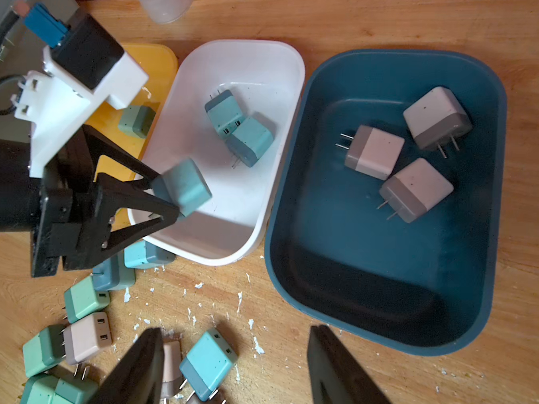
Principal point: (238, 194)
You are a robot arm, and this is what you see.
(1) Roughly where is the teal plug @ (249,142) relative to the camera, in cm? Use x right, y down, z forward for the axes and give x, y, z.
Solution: (1.8, -5.3, 32.5)
